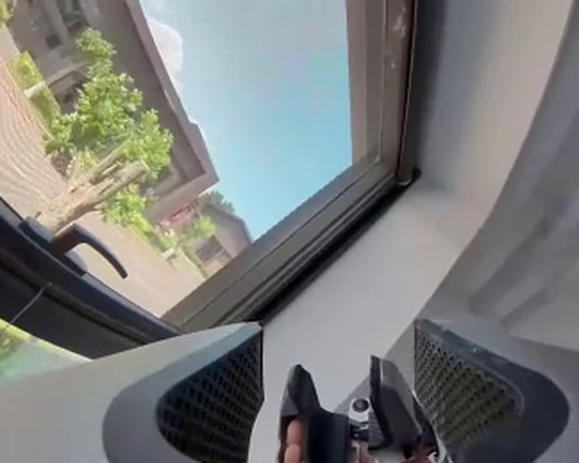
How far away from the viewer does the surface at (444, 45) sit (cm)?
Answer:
42.5
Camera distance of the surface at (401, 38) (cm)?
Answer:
43.4
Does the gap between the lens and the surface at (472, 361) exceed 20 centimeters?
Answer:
no
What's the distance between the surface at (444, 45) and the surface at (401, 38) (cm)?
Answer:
9.8
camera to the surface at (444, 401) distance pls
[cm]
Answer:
9.1
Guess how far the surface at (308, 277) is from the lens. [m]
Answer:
0.685
